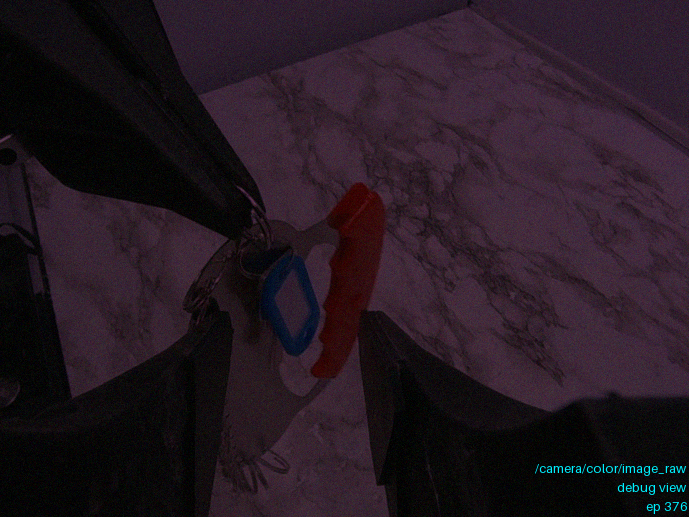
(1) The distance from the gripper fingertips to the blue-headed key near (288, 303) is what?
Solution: 0.006 m
